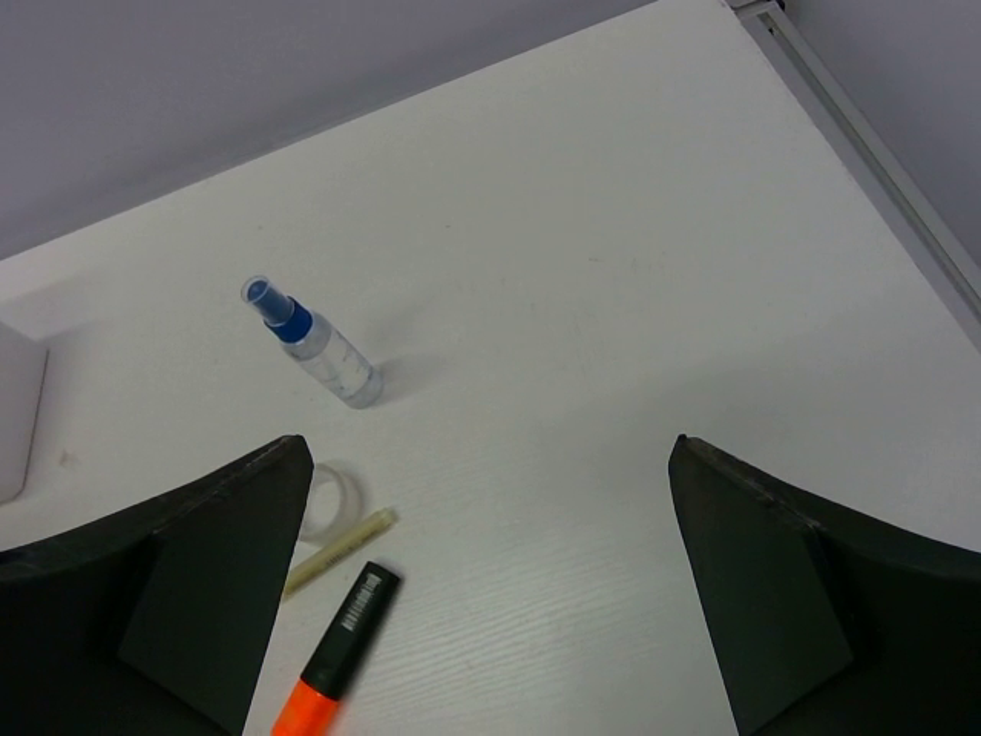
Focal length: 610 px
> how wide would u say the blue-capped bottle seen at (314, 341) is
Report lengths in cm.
Roughly 3.0 cm.
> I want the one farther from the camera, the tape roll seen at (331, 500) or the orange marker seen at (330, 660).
That's the tape roll.
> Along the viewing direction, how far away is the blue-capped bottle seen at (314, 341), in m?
0.349 m or so.
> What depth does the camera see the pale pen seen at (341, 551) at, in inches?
It's about 14.6 in away.
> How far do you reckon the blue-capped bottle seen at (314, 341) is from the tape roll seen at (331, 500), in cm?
They're about 11.1 cm apart.
